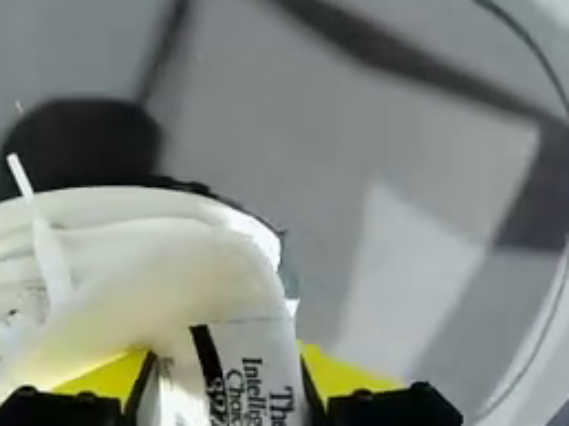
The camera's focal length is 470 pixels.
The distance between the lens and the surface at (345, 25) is 21.4 centimetres.
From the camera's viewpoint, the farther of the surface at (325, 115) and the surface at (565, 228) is the surface at (565, 228).
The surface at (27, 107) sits 15.5 centimetres from the camera.
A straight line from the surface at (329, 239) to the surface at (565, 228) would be 23.9 centimetres long.
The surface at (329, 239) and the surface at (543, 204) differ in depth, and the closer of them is the surface at (329, 239).
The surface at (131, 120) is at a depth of 17.5 centimetres.
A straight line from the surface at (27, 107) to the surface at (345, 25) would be 15.0 centimetres long.
